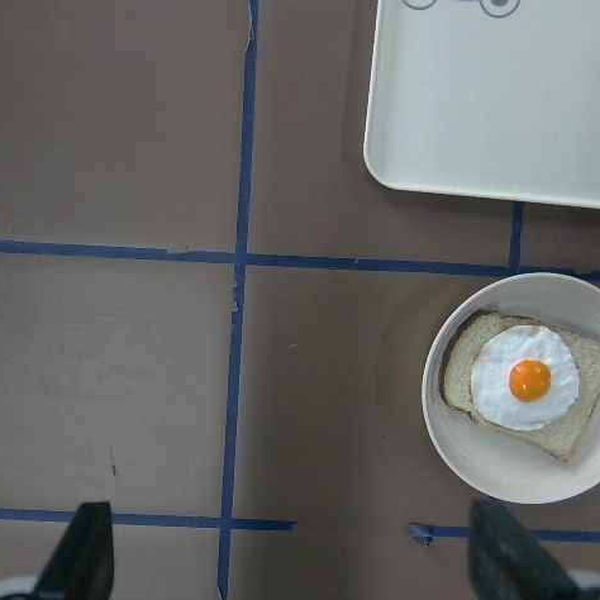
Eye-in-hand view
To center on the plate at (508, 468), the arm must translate right.
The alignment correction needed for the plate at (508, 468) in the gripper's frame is 0.226 m to the right and 0.125 m down.
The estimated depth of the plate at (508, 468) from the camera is 0.520 m.
